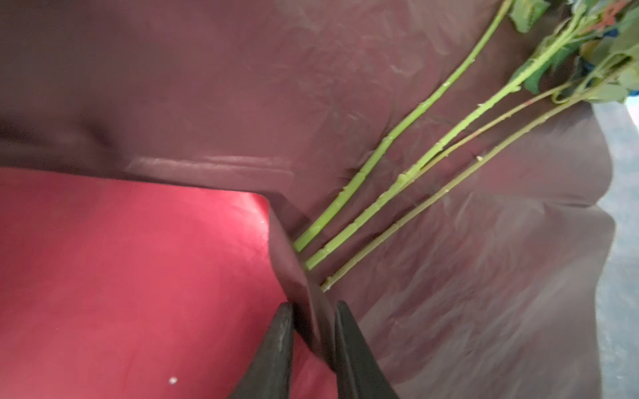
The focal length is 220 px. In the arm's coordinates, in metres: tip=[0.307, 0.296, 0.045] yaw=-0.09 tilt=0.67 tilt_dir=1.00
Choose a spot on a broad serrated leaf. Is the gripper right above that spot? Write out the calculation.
Broad serrated leaf: pixel (527, 20)
Where the gripper would land: (311, 318)
Offset right in the image ≈ 0.215 m
Offset up in the image ≈ 0.208 m
Image right, in the arm's axes = (cos(yaw), sin(yaw)) = (cos(-0.09), sin(-0.09)) = (0.996, -0.090)
Image up, in the arm's axes = (-sin(yaw), cos(yaw)) = (0.090, 0.996)
Move = offset right · image right + offset up · image up = 0.215 · (0.996, -0.090) + 0.208 · (0.090, 0.996) = (0.233, 0.188) m
Target = tip + move = (0.307, 0.296) + (0.233, 0.188) = (0.540, 0.484) m
Distance to move = √(0.233² + 0.188²) = 0.299 m
Lined up (within 0.02 m)? 0.299 ≥ 0.02, so no
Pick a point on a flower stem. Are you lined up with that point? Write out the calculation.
Flower stem: pixel (356, 182)
Where the gripper would land: (311, 318)
Offset right in the image ≈ 0.040 m
Offset up in the image ≈ 0.061 m
Image right, in the arm's axes = (cos(yaw), sin(yaw)) = (cos(-0.09), sin(-0.09)) = (0.996, -0.090)
Image up, in the arm's axes = (-sin(yaw), cos(yaw)) = (0.090, 0.996)
Move = offset right · image right + offset up · image up = 0.040 · (0.996, -0.090) + 0.061 · (0.090, 0.996) = (0.045, 0.057) m
Target = tip + move = (0.307, 0.296) + (0.045, 0.057) = (0.352, 0.353) m
Distance to move = √(0.045² + 0.057²) = 0.073 m
Lined up (within 0.02 m)? 0.073 ≥ 0.02, so no
